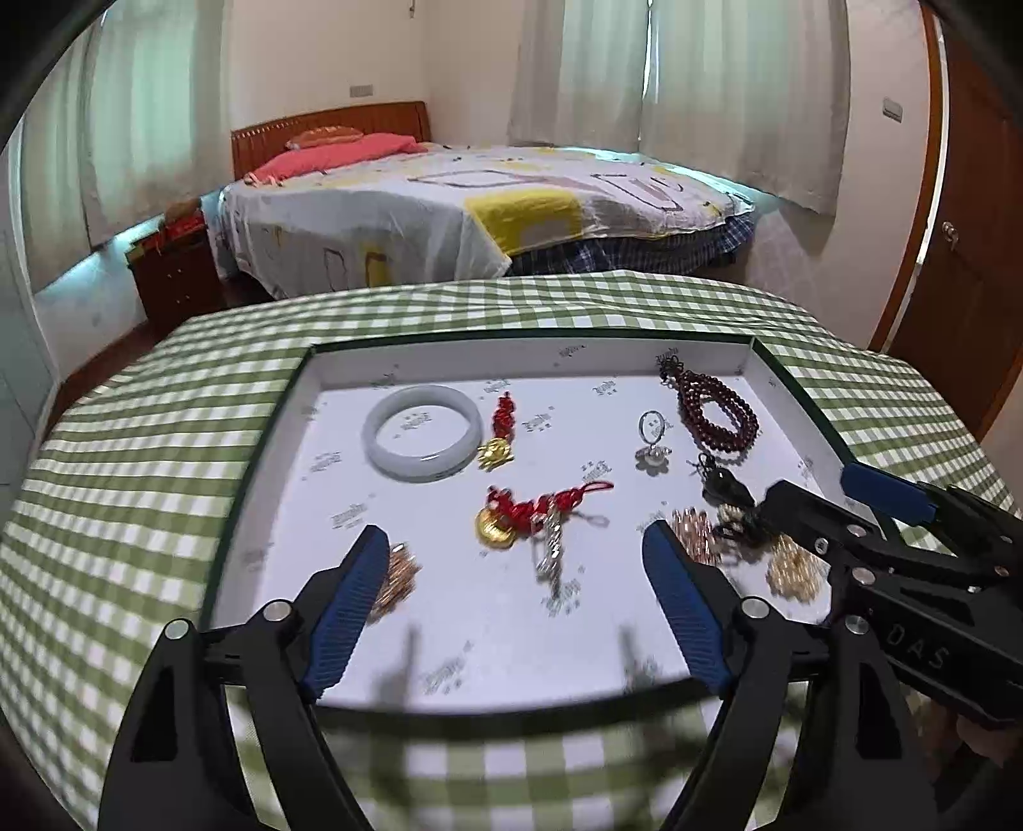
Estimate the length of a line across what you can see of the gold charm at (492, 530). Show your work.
Actual size: about 2.2 cm
Edge pixels: (476, 516), (510, 547)
Size in pixels = sqrt((510 - 476)^2 + (547 - 516)^2) = 46 px
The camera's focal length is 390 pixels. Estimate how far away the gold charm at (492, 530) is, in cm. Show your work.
Distance from the camera = focal length * actual size / size in pixels = 390 * 2.2 / 46 = 18.7 cm
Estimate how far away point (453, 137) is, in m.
2.090
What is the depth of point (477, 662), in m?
0.133
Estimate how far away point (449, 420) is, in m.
0.233
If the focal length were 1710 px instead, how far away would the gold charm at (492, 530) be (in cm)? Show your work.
Distance from the camera = focal length * actual size / size in pixels = 1710 * 2.2 / 46 = 81.8 cm
